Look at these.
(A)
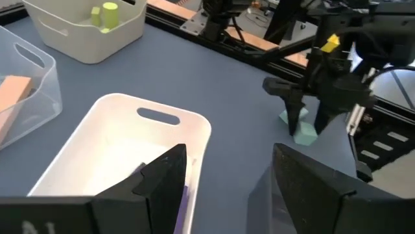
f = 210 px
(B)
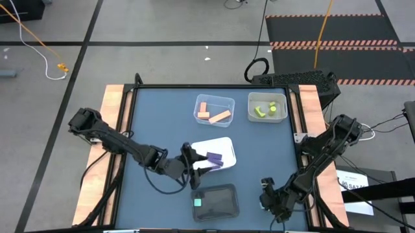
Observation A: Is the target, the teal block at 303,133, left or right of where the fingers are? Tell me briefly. Right.
